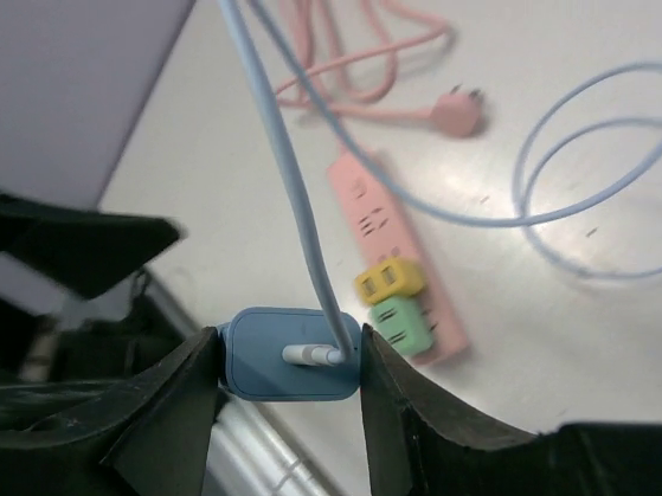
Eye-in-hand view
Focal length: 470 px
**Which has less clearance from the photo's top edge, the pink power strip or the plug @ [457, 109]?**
The plug

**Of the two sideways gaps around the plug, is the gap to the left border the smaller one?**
No

